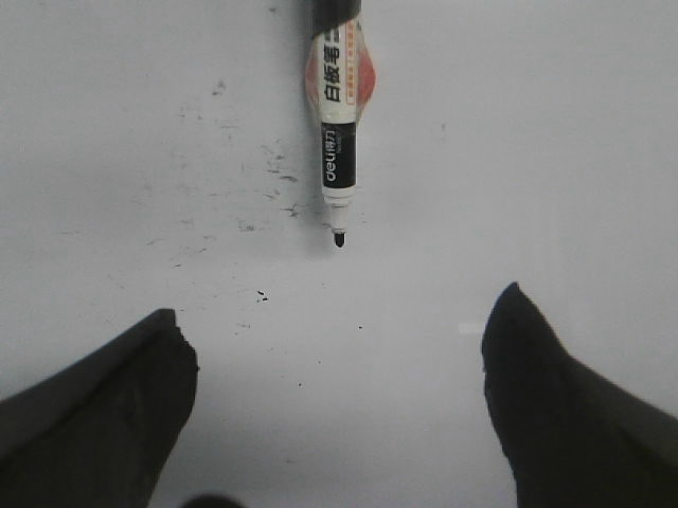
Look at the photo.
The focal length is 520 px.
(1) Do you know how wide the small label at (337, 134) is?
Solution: Something like 1.4 cm.
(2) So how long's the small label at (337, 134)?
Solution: It's 2.7 cm long.
